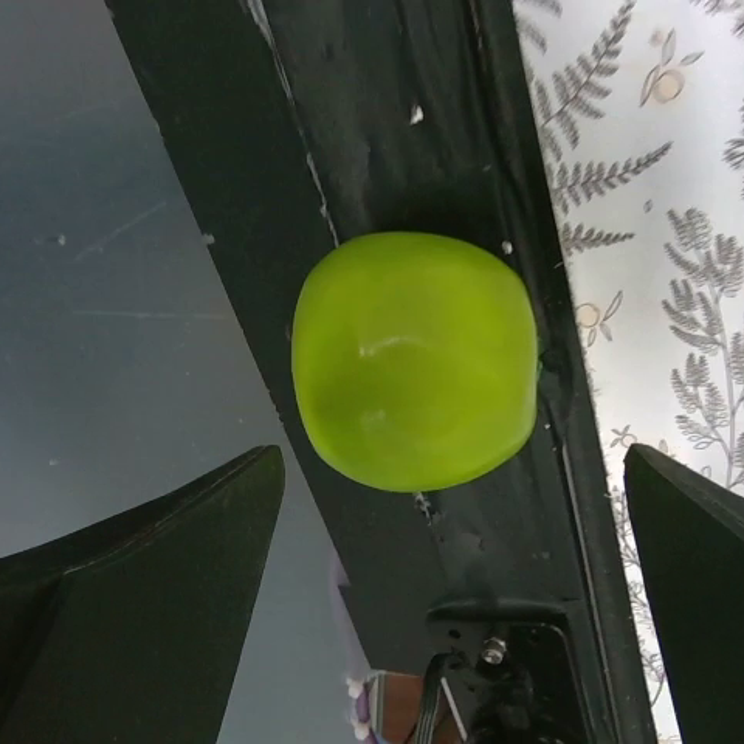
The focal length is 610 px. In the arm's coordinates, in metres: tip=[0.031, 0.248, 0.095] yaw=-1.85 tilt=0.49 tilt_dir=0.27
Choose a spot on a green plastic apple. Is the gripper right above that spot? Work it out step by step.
Green plastic apple: at (414, 326)
Spot straight below the gripper: (471, 419)
Error right in the image ≈ -0.016 m
Error up in the image ≈ 0.024 m
Image right, in the arm's axes = (cos(yaw), sin(yaw)) = (cos(-1.85), sin(-1.85)) = (-0.276, -0.961)
Image up, in the arm's axes = (-sin(yaw), cos(yaw)) = (0.961, -0.276)
Move = error right * image right + error up * image up = -0.016 * (-0.276, -0.961) + 0.024 * (0.961, -0.276) = (0.027, 0.009) m
Goal = tip + move = (0.031, 0.248) + (0.027, 0.009) = (0.058, 0.257) m
Distance to move = sqrt(0.027^2 + 0.009^2) = 0.028 m
Lined up (within 0.02 m)? 0.028 >= 0.02, so no
